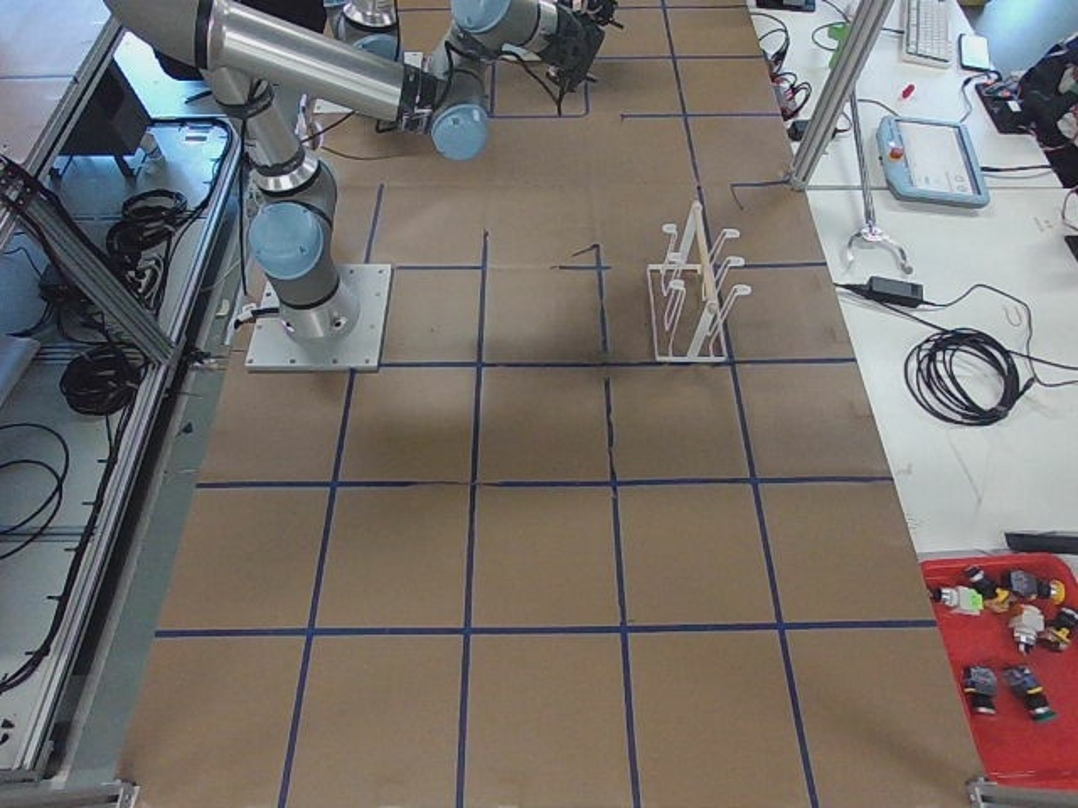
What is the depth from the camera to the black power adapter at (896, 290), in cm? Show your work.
True size: about 11.7 cm
Edge pixels: (868, 284), (924, 296)
Size in pixels = sqrt((924 - 868)^2 + (296 - 284)^2) = 57 px
Focal length: about 620 px
Depth = focal length * true size / size in pixels = 620 * 11.7 / 57 = 127.3 cm
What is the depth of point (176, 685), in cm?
91.0
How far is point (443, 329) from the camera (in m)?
1.222
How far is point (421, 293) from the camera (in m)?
1.263
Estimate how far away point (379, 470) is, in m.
1.077
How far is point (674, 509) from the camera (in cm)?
103.6
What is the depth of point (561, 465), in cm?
107.9
